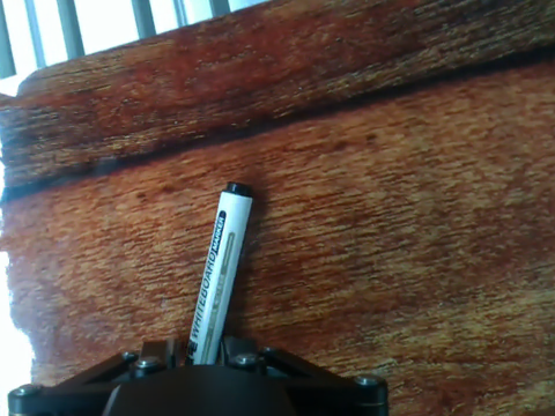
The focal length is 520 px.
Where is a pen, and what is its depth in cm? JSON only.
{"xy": [235, 200], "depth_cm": 25.0}
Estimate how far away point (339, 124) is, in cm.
25.7
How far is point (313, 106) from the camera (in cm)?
25.9
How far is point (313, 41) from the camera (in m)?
0.259
